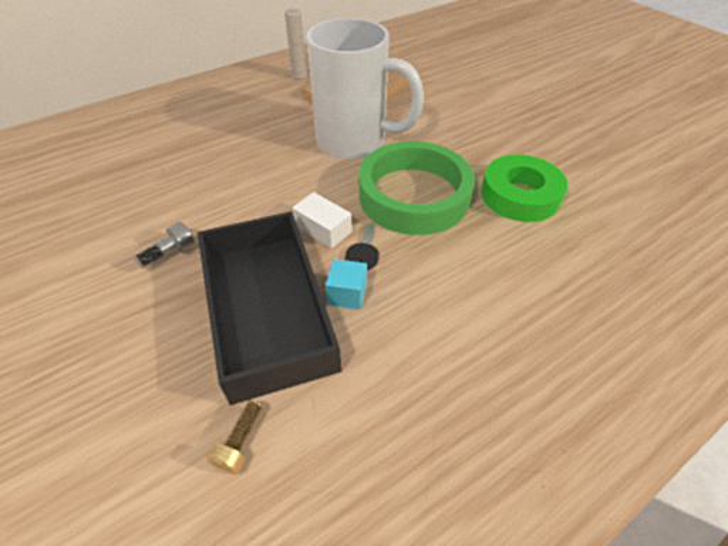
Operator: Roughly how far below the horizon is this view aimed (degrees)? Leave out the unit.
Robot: 50
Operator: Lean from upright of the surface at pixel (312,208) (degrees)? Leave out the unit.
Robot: 89
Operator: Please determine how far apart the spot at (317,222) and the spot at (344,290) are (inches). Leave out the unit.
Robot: 2.8
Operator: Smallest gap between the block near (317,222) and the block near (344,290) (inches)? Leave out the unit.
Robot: 1.3
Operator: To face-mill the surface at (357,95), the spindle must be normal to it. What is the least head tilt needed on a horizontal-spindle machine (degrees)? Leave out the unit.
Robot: 0
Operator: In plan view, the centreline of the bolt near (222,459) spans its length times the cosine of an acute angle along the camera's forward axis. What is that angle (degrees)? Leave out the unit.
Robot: 20
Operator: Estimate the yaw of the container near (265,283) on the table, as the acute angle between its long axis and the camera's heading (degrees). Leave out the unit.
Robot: 19
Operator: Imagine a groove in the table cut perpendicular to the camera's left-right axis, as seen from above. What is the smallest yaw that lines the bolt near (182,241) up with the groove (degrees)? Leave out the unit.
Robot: 44
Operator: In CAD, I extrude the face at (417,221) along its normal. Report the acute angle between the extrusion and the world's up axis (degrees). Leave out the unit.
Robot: 90
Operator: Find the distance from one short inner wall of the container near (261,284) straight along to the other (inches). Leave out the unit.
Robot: 4.7
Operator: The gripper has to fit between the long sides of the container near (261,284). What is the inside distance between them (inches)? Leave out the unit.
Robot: 2.5
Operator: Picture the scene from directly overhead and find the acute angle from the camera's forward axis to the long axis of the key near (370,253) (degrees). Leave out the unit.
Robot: 13
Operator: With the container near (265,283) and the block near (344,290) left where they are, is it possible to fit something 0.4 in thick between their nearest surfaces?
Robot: No.
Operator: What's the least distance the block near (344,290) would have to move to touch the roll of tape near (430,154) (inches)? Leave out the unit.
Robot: 2.3
